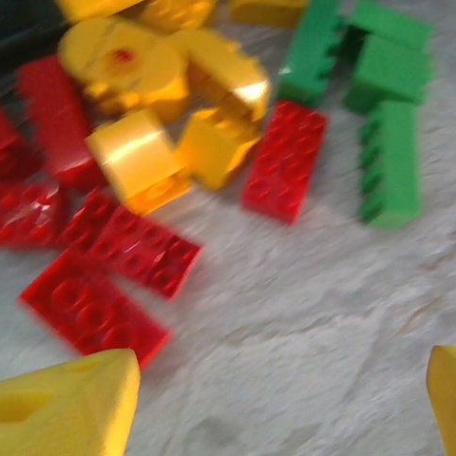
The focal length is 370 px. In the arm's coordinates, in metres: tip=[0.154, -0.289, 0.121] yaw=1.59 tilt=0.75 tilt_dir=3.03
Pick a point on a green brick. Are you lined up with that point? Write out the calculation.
Green brick: pixel (390, 204)
Where the gripper would land if lowered vertically: (257, 354)
Gap right in the image: about 0.064 m
Gap up in the image: about 0.072 m
Image right, in the arm's axes = (cos(yaw), sin(yaw)) = (cos(1.59), sin(1.59)) = (-0.019, 1.000)
Image up, in the arm's axes = (-sin(yaw), cos(yaw)) = (-1.000, -0.019)
Move = gap right * image right + gap up * image up = 0.064 * (-0.019, 1.000) + 0.072 * (-1.000, -0.019) = (-0.073, 0.063) m
Goal = tip + move = (0.154, -0.289) + (-0.073, 0.063) = (0.081, -0.226) m
Distance to move = sqrt((-0.073)^2 + 0.063^2) = 0.096 m
Lined up (within 0.02 m)? 0.096 >= 0.02, so no
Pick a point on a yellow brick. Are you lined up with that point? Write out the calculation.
Yellow brick: pixel (133, 147)
Where the gripper would land if lowered vertically: (257, 354)
Gap right in the image: about -0.064 m
Gap up in the image: about 0.096 m
Image right, in the arm's axes = (cos(yaw), sin(yaw)) = (cos(1.59), sin(1.59)) = (-0.019, 1.000)
Image up, in the arm's axes = (-sin(yaw), cos(yaw)) = (-1.000, -0.019)
Move = gap right * image right + gap up * image up = -0.064 * (-0.019, 1.000) + 0.096 * (-1.000, -0.019) = (-0.095, -0.066) m
Goal = tip + move = (0.154, -0.289) + (-0.095, -0.066) = (0.059, -0.355) m
Distance to move = sqrt((-0.095)^2 + (-0.066)^2) = 0.116 m
Lined up (within 0.02 m)? 0.116 >= 0.02, so no
